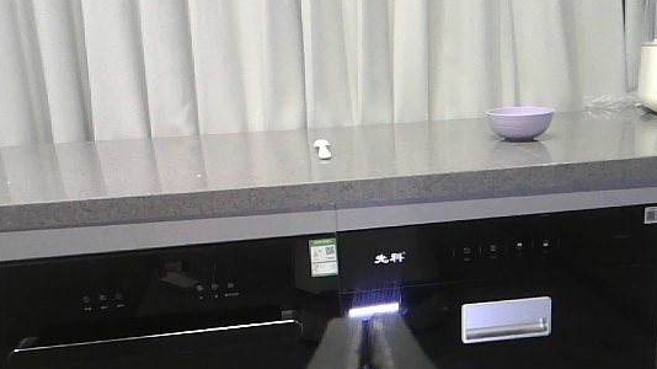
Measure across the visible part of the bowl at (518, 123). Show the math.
Physical size ≈ 11.4 cm
Edges: (490, 123), (549, 123)
Size in the image = 549 - 490 = 59 px
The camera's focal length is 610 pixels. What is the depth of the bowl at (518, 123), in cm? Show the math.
Depth = focal length * physical size / size in the image = 610 * 11.4 / 59 = 117.9 cm
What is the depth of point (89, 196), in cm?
95.6
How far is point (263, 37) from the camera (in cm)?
150.7
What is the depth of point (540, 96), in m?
1.650
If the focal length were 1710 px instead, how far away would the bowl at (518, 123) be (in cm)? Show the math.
Depth = focal length * physical size / size in the image = 1710 * 11.4 / 59 = 330.4 cm
